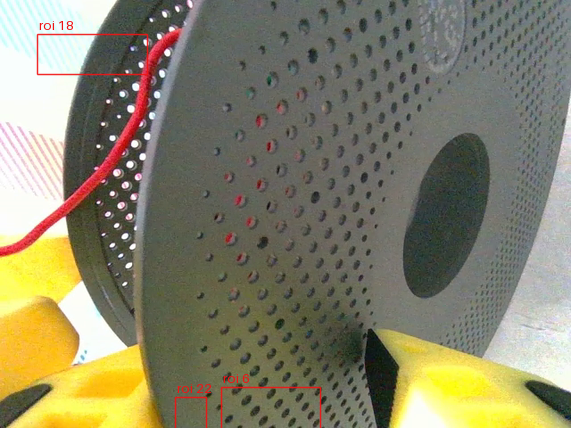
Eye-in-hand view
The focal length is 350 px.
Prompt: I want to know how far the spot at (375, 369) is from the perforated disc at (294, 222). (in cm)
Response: The direct distance between the spot at (375, 369) and the perforated disc at (294, 222) works out to 4.2 cm.

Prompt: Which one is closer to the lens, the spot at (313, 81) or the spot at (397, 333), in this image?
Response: Between the spot at (313, 81) and the spot at (397, 333), the one closer to the camera is the spot at (313, 81).

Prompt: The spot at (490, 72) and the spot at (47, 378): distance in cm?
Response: The distance from the spot at (490, 72) to the spot at (47, 378) is 13.6 cm.

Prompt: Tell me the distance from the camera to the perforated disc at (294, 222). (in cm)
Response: The z-distance from the camera to the perforated disc at (294, 222) is 7.1 cm.

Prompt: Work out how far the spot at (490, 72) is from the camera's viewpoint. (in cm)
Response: The distance from the camera to the spot at (490, 72) comes out to 10.5 cm.

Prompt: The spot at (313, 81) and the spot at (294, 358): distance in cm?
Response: The straight-line distance between the spot at (313, 81) and the spot at (294, 358) is 6.0 cm.

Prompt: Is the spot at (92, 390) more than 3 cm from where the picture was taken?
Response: Yes.

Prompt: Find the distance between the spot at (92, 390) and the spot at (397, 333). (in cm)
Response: The straight-line distance between the spot at (92, 390) and the spot at (397, 333) is 6.7 cm.

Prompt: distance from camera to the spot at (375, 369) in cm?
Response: The range from the camera to the spot at (375, 369) is 8.2 cm.

